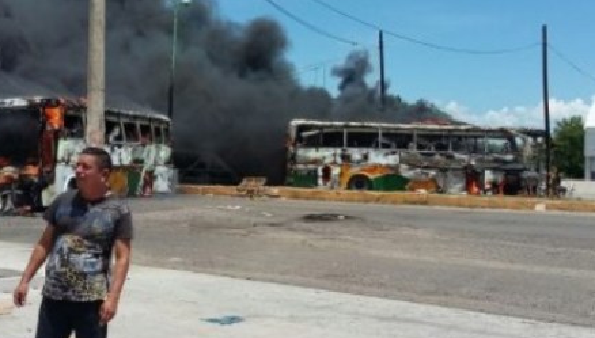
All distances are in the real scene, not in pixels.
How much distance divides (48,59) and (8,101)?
1099 cm

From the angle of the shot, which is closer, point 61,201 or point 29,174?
point 61,201

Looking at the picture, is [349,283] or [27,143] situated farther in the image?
[27,143]

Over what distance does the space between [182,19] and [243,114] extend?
779 cm

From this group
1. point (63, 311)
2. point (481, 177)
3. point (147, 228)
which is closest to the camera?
point (63, 311)

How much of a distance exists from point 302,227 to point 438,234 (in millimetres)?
2719

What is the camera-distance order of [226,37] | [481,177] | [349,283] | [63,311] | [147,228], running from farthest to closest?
[226,37]
[481,177]
[147,228]
[349,283]
[63,311]

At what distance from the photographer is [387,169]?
2990 cm

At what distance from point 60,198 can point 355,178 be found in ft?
84.7

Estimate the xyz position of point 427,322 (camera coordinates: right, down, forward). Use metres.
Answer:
(1.13, 1.34, 8.06)

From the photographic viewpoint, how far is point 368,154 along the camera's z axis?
30124mm

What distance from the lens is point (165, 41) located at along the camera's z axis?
41.2 meters

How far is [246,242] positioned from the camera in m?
15.3

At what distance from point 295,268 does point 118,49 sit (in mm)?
28899

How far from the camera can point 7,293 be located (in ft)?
29.7

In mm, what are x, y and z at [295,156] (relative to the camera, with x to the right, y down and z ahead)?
(-69, -412, 30952)

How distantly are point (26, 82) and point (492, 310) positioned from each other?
19.6m

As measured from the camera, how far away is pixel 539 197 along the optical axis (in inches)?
1161

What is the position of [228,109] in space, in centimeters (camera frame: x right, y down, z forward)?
(-298, -260, 3994)

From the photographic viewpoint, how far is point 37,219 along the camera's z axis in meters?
18.7

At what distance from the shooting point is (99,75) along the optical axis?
493 inches

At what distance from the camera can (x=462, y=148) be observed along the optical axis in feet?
97.8
